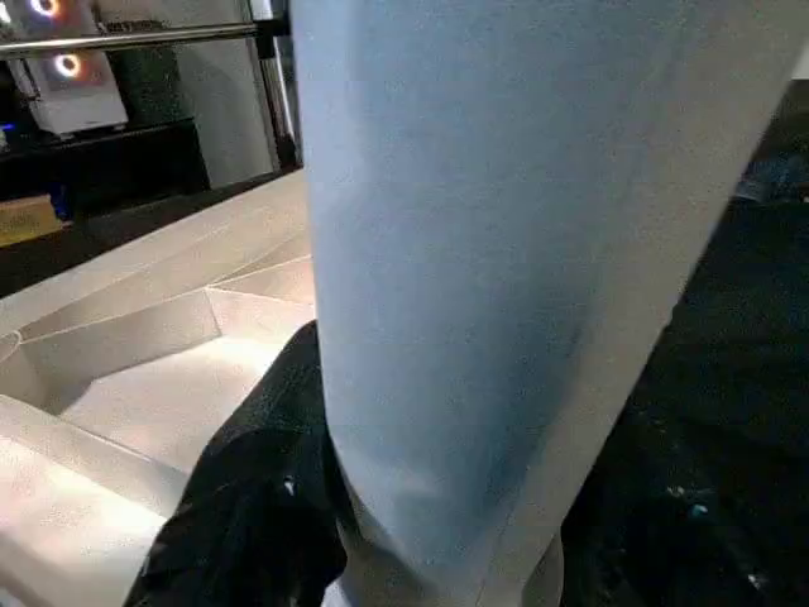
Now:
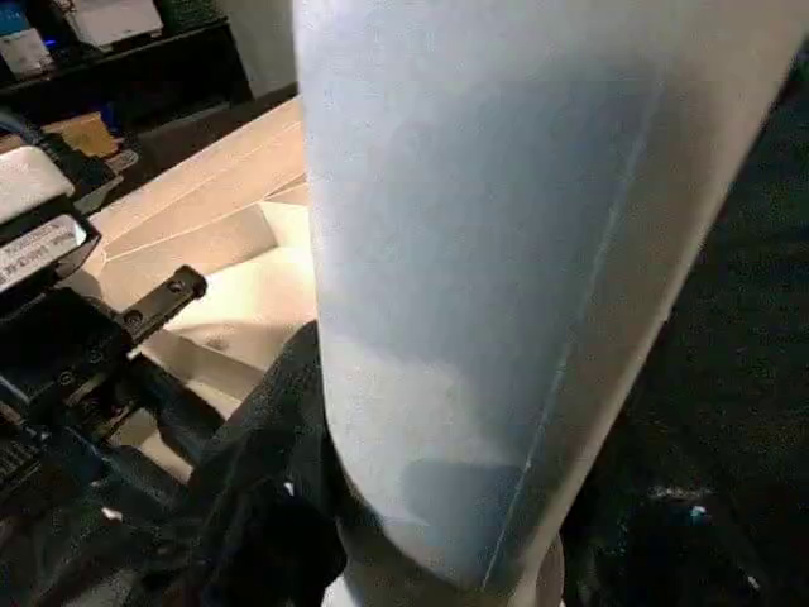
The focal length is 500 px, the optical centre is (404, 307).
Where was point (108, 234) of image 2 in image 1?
[24, 316]
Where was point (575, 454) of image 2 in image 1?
on the gripper
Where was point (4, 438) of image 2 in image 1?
out of view
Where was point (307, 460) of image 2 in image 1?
on the gripper
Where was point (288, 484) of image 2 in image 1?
on the gripper
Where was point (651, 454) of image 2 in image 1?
on the gripper
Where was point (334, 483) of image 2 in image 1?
on the gripper
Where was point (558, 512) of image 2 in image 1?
on the gripper
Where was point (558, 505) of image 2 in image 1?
on the gripper
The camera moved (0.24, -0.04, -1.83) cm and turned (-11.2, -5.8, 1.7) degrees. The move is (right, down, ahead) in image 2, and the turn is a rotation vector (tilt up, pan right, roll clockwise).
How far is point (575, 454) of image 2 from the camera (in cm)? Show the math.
In image 1: it moves with the camera, so can't triangulate
Depth by eye ≈ 6.1 cm
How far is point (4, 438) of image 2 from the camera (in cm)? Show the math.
In image 1: out of view, so can't triangulate
Depth by eye ≈ 17.6 cm
